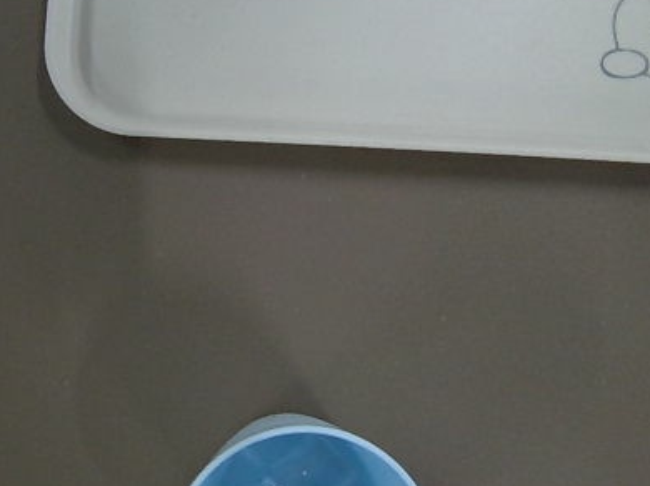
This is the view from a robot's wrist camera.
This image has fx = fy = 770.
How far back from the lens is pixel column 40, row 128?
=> The depth is 29 centimetres.
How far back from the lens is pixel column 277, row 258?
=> The depth is 30 centimetres.
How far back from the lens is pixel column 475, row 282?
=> The depth is 31 centimetres.
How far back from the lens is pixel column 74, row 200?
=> The depth is 29 centimetres.
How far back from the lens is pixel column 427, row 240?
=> The depth is 31 centimetres.
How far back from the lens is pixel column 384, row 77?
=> The depth is 31 centimetres.
